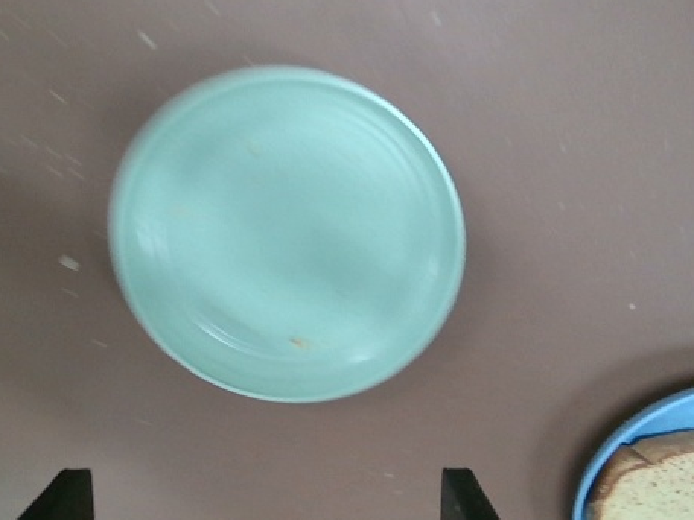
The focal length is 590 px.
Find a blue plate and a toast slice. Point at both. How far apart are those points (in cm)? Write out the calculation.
Blue plate: pixel (286, 219), depth ≈ 35.0 cm
Toast slice: pixel (688, 502), depth ≈ 37.5 cm
Offset in the image plane ≈ 31.4 cm
Depth offset = 37.5 − 35.0 = 2.5 cm
Distance = √(offset in the image plane² + depth offset²) = √(31.4² + 2.5²) = 31.5 cm
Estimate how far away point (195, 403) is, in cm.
40.4
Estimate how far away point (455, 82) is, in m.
0.321
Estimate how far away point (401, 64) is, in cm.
32.0
